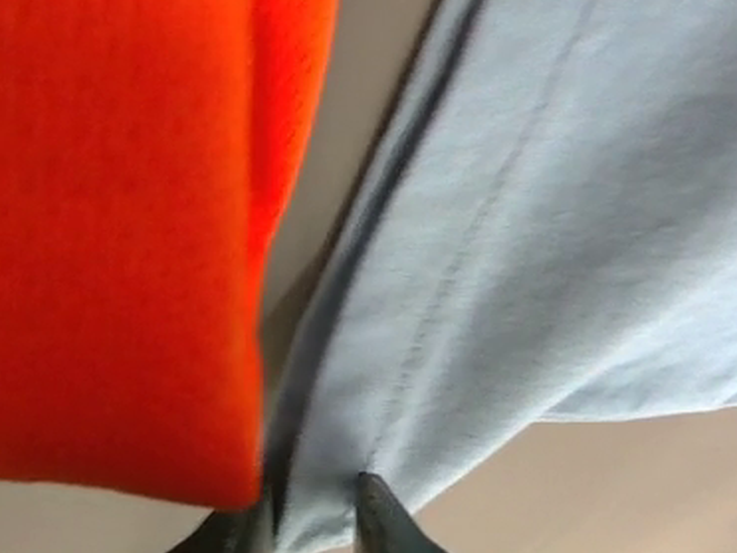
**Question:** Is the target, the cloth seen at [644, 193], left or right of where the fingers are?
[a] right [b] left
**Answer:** a

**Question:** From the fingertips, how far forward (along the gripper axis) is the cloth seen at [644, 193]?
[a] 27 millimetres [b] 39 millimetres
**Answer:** a

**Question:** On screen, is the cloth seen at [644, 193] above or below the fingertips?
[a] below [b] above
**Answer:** b

